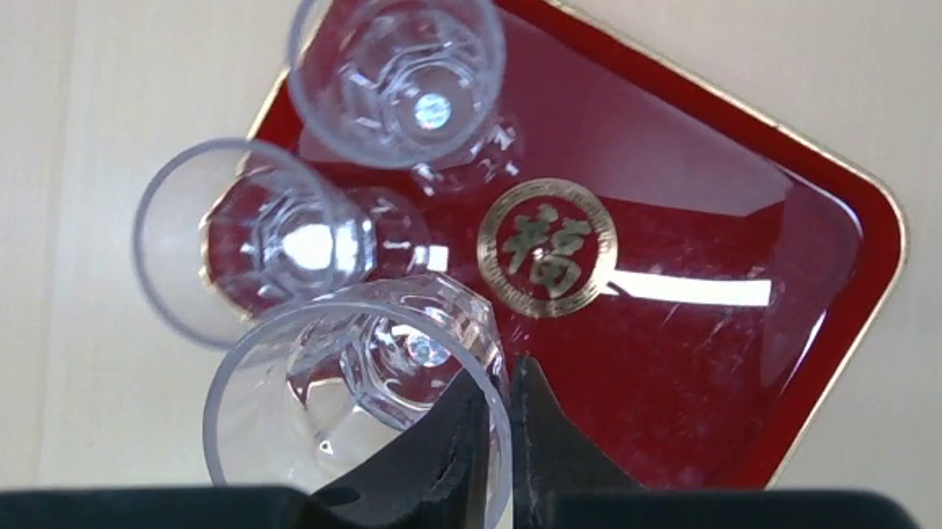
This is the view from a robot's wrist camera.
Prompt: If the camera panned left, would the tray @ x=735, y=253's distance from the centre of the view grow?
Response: Yes

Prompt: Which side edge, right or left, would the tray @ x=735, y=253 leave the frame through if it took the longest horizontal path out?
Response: Left

